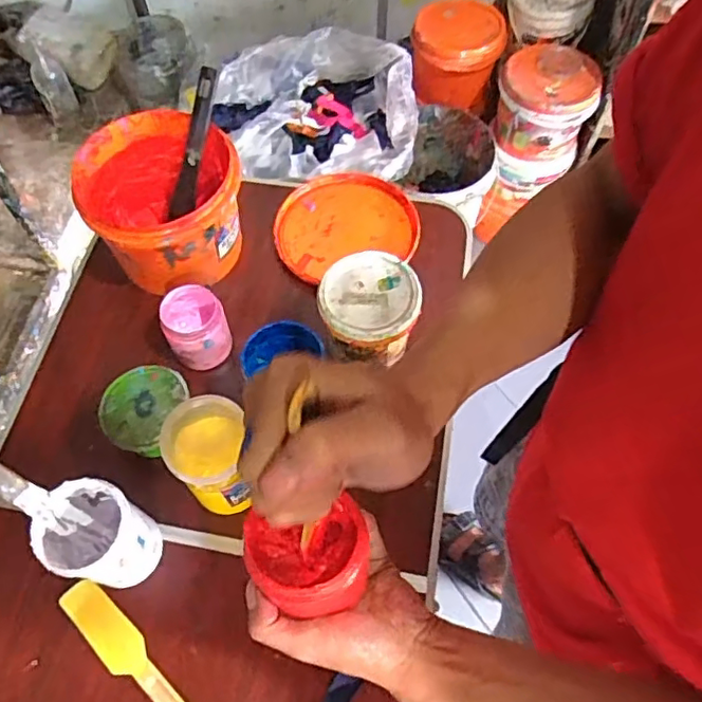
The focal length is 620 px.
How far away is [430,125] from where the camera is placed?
1.608 m

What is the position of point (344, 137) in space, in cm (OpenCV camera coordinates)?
(-1.8, -51.4, 149.8)

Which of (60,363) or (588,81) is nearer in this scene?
(60,363)

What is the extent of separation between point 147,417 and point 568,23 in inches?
51.48

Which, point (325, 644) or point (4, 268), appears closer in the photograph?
point (325, 644)

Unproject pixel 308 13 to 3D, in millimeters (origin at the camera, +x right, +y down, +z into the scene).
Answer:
(-124, -959, 1765)

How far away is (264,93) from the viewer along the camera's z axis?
156.3 centimetres

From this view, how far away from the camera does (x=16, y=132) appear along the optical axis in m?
1.875

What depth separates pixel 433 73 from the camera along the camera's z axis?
1.461m

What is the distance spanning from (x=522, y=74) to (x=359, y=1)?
0.559 metres

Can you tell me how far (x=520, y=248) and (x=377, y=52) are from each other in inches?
47.40

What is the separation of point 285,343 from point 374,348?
111 millimetres

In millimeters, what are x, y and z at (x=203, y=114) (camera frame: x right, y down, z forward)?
(-201, -320, 832)

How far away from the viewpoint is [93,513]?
0.701 m

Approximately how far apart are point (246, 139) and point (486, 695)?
54.25 inches

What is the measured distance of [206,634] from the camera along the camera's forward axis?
699 mm

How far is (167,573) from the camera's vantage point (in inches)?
28.82

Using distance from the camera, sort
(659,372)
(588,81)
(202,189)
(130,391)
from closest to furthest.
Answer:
(659,372) → (130,391) → (202,189) → (588,81)

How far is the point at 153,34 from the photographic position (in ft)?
6.179

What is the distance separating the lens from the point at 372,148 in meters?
1.472

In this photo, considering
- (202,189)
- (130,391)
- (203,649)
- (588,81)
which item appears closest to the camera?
(203,649)

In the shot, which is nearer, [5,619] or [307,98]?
[5,619]

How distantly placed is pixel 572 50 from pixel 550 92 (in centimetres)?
14.7
